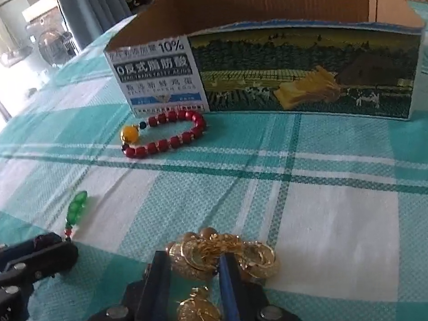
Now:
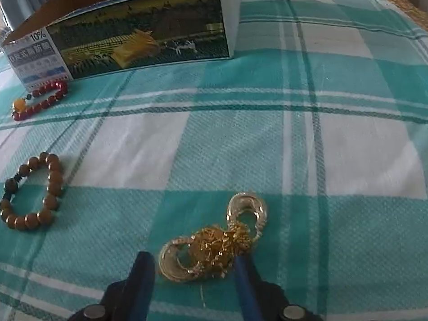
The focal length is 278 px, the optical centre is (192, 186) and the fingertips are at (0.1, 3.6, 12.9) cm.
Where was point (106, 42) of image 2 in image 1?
[274, 73]
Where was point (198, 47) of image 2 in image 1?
[382, 102]
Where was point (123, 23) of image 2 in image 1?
[304, 55]
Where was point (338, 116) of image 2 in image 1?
out of view
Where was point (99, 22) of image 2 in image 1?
[271, 45]
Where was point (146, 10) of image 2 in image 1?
[339, 45]
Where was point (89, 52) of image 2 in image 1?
[244, 82]
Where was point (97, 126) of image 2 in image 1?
[282, 196]
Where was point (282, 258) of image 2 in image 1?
out of view
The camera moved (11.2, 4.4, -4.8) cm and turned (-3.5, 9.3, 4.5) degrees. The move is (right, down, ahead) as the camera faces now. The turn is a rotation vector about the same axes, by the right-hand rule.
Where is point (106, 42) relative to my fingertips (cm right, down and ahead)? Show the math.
In image 1: (274, 73)
Lens distortion: too large to triangulate
Depth ≈ 24.6 cm
Right of the camera ≈ -8.8 cm
Down from the camera ≈ -14.7 cm
Offset = (right, down, depth) - fingertips = (-8.8, -14.7, 24.6) - (0.1, 3.6, 12.9) = (-8.9, -18.3, 11.7) cm
Between the fingers? no
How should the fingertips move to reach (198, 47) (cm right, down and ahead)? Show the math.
In image 1: (382, 102)
Lens distortion: too large to triangulate
Depth ≈ 24.5 cm
Right of the camera ≈ 0.6 cm
Down from the camera ≈ -13.5 cm
Offset = (right, down, depth) - fingertips = (0.6, -13.5, 24.5) - (0.1, 3.6, 12.9) = (0.5, -17.1, 11.6) cm
Between the fingers? no
